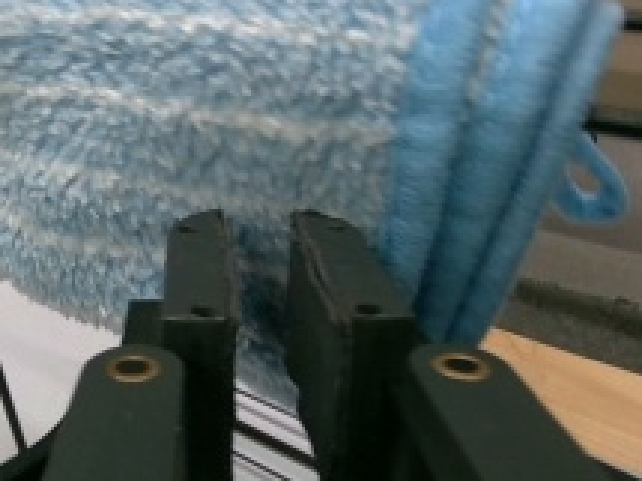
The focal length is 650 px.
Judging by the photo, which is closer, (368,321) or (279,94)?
(368,321)

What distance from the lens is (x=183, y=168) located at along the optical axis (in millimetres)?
128

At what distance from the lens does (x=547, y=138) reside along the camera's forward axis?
0.405 feet

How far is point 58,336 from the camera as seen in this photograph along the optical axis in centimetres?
41.8

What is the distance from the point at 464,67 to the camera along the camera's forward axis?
11.6cm

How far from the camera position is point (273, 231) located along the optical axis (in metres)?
0.119

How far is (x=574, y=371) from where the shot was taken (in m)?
0.454

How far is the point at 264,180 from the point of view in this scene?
126mm

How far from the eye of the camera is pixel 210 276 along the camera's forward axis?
0.271 feet

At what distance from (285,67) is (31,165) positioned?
6.3cm

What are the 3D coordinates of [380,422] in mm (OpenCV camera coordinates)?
(7, 21, 79)

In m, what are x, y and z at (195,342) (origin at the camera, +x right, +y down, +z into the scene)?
(-0.014, 0.011, 0.072)

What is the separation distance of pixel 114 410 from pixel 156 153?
0.081 m

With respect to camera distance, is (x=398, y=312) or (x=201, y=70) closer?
(x=398, y=312)

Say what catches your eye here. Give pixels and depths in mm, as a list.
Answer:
- fluffy light-blue towel [168,88]: 126 mm

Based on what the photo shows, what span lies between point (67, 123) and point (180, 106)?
1.09 inches

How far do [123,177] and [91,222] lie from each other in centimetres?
1.2

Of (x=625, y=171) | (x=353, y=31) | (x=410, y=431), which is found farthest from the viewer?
(x=625, y=171)
